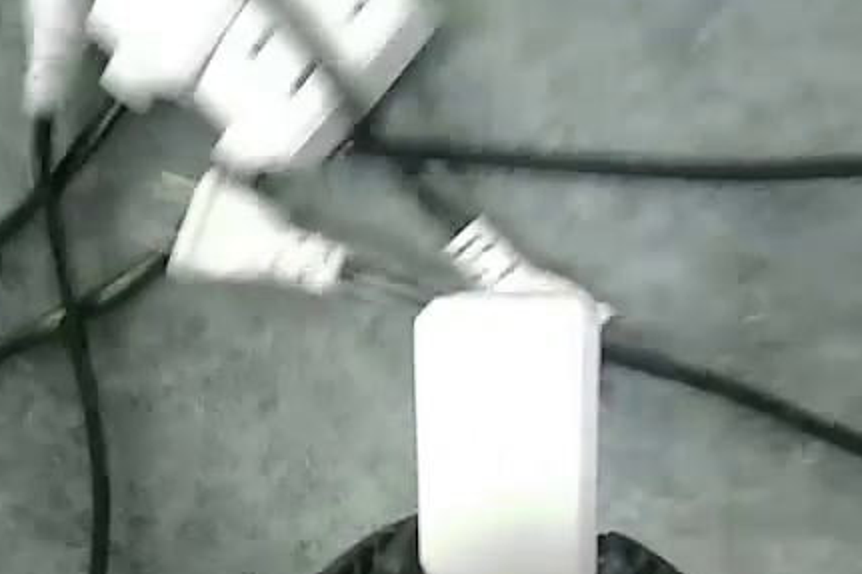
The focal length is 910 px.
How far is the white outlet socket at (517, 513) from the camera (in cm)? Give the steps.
Actual size ≈ 2.3 cm
Edges: (419, 513), (595, 513)
Size in the image = 595 − 419 = 176 px
Depth = focal length × actual size / size in the image = 910 × 2.3 / 176 = 11.9 cm
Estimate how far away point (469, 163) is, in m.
0.220
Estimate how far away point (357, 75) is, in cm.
20.5
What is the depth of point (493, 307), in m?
0.118
